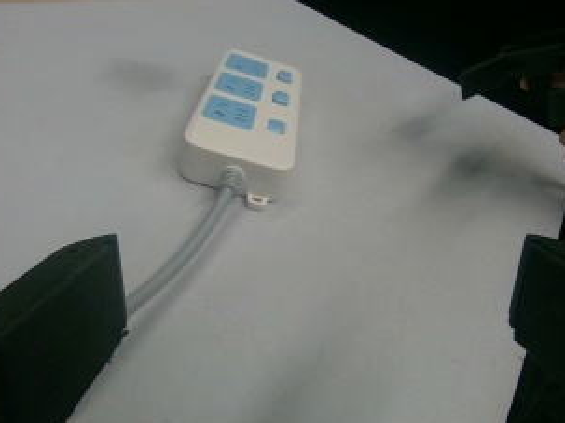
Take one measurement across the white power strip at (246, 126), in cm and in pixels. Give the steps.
True span ≈ 7.3 cm
Edges: (199, 105), (296, 148)
Apparent span = √((296 - 199)² + (148 - 105)²) = 106 px
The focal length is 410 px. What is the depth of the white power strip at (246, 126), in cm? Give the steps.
Distance = focal length × true span / apparent span = 410 × 7.3 / 106 = 28.2 cm
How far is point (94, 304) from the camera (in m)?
0.075
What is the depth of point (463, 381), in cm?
20.4
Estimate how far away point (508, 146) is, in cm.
43.8
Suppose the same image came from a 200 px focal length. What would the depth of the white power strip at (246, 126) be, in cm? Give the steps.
Distance = focal length × true span / apparent span = 200 × 7.3 / 106 = 13.8 cm
